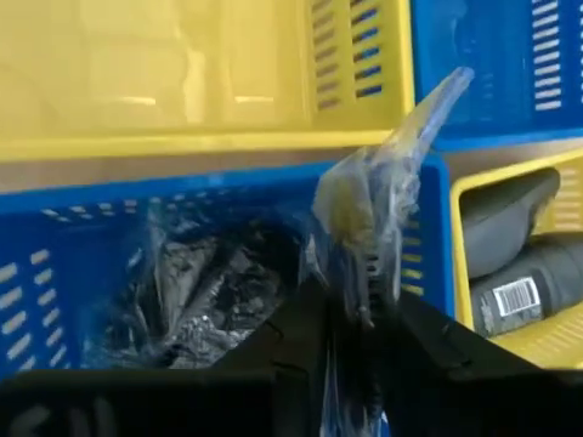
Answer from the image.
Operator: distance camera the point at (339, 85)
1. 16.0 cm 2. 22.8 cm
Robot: 1
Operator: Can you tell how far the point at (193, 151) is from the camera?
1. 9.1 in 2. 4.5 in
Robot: 2
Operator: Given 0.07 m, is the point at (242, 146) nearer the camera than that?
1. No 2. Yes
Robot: 1
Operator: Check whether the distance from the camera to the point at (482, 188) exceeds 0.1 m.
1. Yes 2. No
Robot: 1
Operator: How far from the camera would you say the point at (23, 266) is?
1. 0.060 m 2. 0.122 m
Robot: 2
